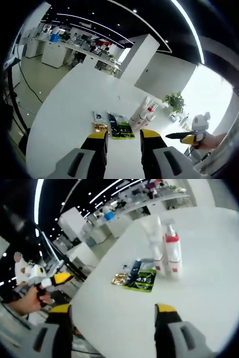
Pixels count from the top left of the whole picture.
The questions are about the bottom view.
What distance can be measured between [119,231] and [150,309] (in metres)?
2.81

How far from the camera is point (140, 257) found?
42.3cm

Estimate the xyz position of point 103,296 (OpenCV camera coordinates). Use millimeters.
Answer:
(-67, 119, 353)

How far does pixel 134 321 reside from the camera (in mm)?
215

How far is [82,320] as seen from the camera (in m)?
0.30

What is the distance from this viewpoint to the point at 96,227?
120.88 inches

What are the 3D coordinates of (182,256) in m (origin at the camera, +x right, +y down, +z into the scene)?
(0.251, -0.044, 0.281)

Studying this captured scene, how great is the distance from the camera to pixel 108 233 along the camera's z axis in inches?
142.41

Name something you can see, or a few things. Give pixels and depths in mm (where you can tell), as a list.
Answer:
- green sachet (140,281): 308 mm
- white table (197,293)

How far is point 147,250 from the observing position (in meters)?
0.43

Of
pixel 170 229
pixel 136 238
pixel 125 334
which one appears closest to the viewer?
pixel 170 229

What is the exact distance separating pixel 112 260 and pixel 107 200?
520.8cm

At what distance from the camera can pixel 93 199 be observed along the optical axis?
3.75 m

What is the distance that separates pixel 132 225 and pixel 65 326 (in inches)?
40.77

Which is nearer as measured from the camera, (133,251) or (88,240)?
(133,251)

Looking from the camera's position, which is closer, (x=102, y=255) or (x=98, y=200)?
(x=102, y=255)

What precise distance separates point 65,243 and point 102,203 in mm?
3212

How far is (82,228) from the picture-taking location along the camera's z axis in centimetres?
375.1
